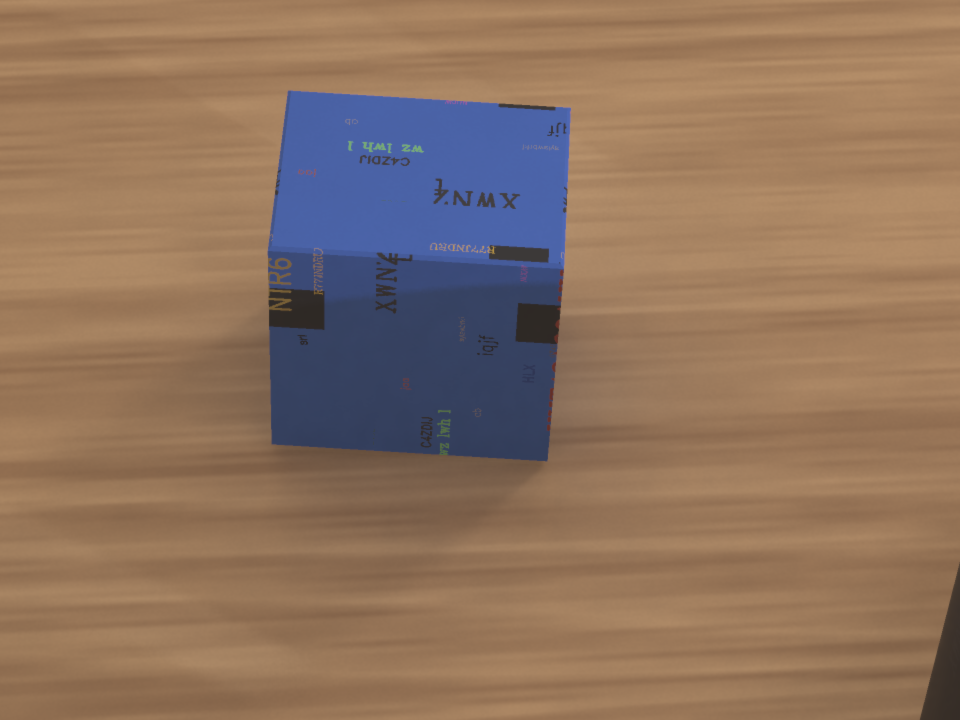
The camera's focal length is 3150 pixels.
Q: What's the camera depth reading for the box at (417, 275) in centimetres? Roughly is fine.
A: The depth is 67 centimeters.
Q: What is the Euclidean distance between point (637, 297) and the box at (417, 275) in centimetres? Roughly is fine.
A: Roughly 10 centimeters.
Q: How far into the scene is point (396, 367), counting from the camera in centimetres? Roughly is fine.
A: Depth: 70 centimeters.
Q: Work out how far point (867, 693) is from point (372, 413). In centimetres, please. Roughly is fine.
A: It's about 13 centimeters.
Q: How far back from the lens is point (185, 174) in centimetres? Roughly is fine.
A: I'd say 77 centimeters.
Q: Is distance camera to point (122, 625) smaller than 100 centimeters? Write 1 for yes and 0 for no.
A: 1
